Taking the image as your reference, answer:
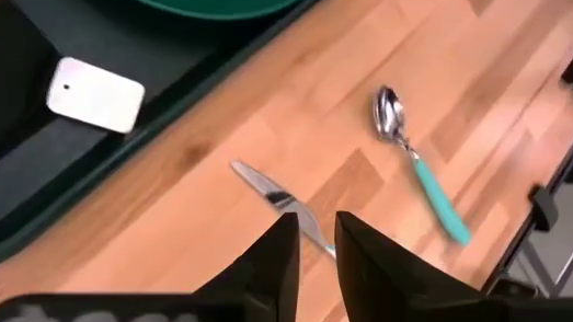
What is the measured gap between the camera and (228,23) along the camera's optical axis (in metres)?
0.281

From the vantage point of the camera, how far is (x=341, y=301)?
32.1 cm

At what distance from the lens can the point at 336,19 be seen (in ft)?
1.078

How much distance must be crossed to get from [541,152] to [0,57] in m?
0.562

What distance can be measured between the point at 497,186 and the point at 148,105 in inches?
15.41

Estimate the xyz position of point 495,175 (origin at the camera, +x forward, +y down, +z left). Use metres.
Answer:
(0.415, 0.017, -0.247)

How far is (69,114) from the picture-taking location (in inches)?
8.67

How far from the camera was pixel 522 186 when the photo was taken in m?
0.436

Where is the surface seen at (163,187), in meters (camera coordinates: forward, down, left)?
(0.261, 0.020, 0.090)

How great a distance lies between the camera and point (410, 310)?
57mm

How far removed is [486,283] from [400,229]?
0.146 m

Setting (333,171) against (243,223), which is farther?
(333,171)

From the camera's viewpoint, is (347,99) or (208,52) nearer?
(208,52)

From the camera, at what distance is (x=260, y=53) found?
29.6 cm

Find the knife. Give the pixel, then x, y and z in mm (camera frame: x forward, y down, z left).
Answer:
[275, 196], at (296, 30, 9)

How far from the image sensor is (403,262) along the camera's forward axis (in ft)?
0.236

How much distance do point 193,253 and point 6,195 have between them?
0.410 ft

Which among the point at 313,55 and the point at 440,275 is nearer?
the point at 440,275
